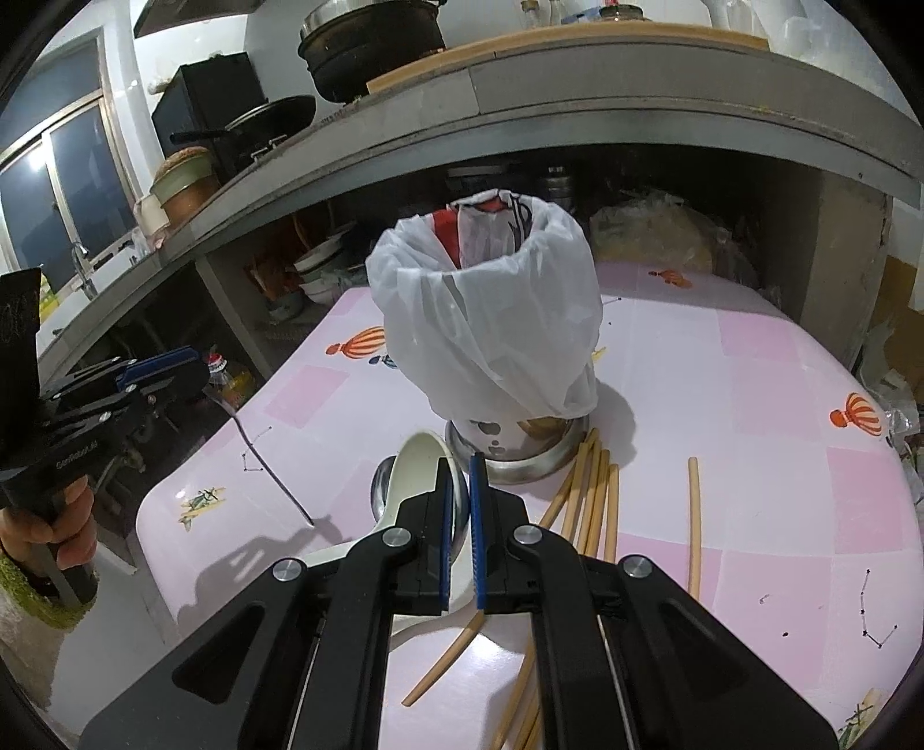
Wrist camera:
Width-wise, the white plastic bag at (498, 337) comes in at 0.121 meters.
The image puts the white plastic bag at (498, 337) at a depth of 0.166 meters.
